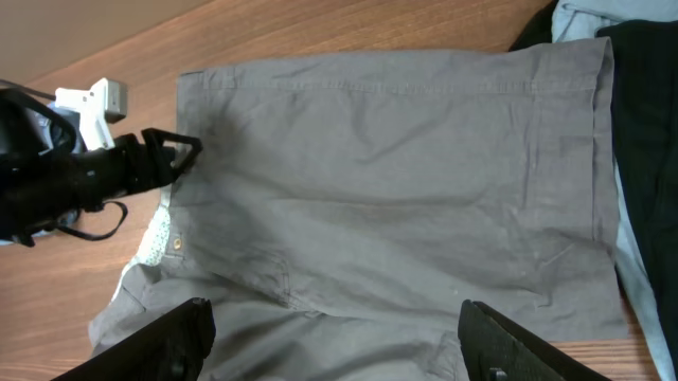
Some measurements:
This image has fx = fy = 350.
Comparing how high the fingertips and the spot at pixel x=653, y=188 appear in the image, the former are lower.
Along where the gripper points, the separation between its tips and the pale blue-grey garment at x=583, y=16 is 292 mm.
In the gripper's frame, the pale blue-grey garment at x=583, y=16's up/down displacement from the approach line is 87 mm up.
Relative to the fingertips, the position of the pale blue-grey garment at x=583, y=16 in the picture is higher.
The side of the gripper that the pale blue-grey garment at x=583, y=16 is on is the right.
